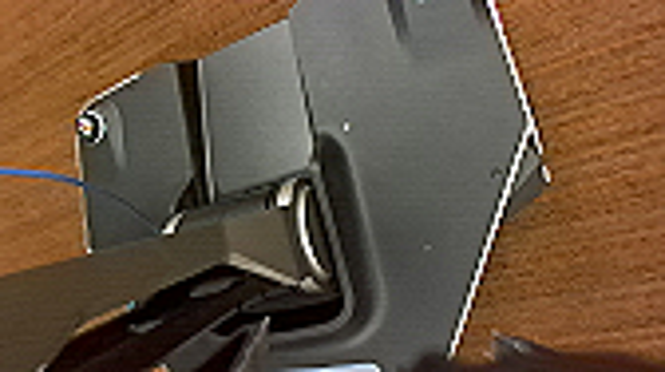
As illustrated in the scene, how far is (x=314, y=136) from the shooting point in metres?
0.44

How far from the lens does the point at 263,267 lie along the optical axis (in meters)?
0.29

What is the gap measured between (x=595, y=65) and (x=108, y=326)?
2.162 ft

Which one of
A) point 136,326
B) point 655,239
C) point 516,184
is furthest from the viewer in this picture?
point 655,239

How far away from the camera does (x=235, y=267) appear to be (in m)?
0.30

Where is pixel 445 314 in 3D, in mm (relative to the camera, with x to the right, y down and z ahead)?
(118, 134, 370)

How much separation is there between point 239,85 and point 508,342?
0.51 m

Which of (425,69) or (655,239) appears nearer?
(425,69)

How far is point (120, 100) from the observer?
1.875 feet

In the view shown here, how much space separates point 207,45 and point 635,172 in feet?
2.52

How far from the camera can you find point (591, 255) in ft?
1.82

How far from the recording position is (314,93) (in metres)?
0.45

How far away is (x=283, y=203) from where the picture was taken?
0.35m

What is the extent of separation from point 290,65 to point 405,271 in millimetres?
317

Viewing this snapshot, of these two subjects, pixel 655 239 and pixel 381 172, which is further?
pixel 655 239

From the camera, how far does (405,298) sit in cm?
38.1

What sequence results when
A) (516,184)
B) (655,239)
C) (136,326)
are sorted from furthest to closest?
1. (655,239)
2. (516,184)
3. (136,326)

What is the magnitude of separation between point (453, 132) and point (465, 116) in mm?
21

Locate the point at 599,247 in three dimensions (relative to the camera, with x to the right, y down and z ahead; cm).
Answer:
(42.1, 9.7, 56.0)

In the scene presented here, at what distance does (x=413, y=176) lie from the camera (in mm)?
391

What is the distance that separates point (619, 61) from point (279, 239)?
1.793 ft

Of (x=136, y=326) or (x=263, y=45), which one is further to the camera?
(x=263, y=45)

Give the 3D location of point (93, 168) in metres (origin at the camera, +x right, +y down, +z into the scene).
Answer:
(-0.389, -0.029, 0.583)
